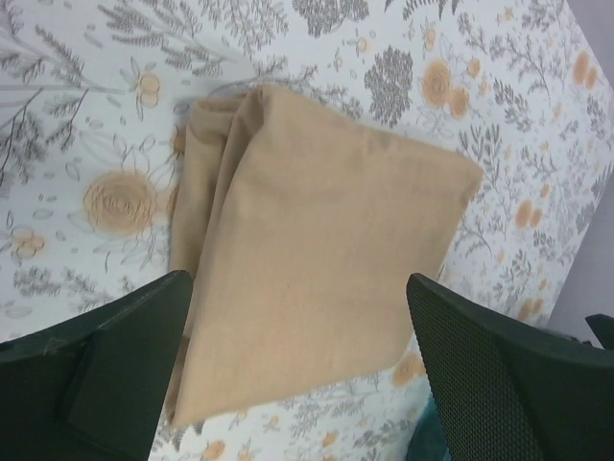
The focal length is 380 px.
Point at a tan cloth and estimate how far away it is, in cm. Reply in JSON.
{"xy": [312, 210], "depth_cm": 26.2}
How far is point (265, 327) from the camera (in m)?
0.266
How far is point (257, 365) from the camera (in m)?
0.270
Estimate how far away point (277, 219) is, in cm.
24.6
